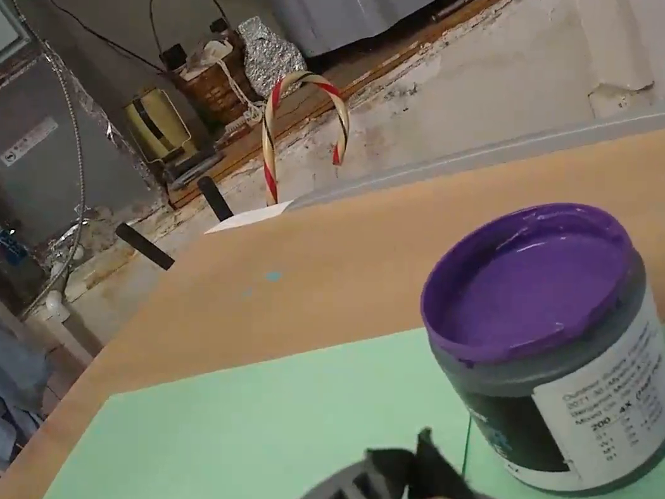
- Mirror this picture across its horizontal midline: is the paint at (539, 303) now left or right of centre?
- Right
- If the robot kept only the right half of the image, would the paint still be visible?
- Yes
